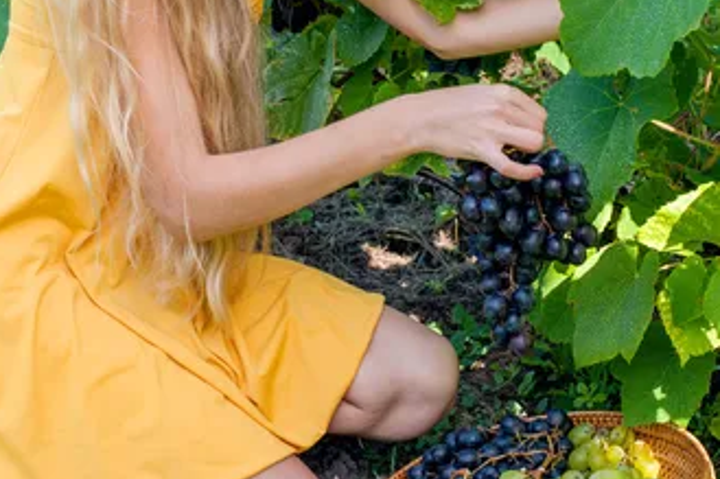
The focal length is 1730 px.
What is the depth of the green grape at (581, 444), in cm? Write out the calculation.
Edges: (587, 423), (572, 461)
Actual span ~ 5.5 cm
Span in pixels = sqrt((587 - 572)**2 + (461 - 423)**2) = 41 px
Distance = focal length * actual span / span in pixels = 1730 * 5.5 / 41 = 232.1 cm
